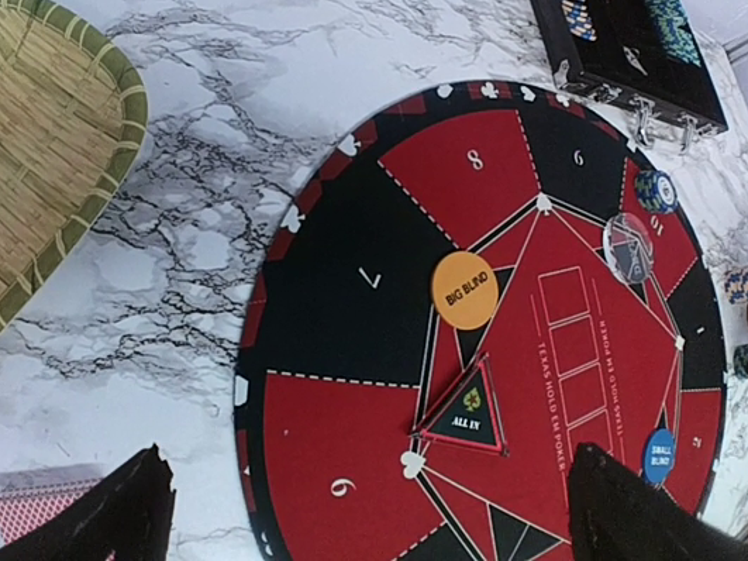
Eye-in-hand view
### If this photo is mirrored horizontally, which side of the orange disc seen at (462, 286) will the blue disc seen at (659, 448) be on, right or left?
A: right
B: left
B

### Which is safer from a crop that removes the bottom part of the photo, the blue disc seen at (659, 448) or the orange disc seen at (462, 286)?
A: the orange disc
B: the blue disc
A

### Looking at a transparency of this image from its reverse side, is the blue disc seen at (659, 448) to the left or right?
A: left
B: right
A

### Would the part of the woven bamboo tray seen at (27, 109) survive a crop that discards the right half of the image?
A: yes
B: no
A

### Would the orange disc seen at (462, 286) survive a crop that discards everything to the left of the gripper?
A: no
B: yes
B

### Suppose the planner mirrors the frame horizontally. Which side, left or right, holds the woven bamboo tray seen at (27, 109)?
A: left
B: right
B

